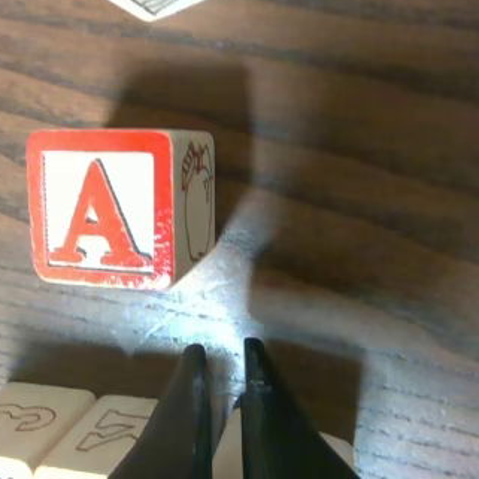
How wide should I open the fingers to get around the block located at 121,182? Approximately 3.8 cm.
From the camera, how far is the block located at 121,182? Approximately 8.8 cm.
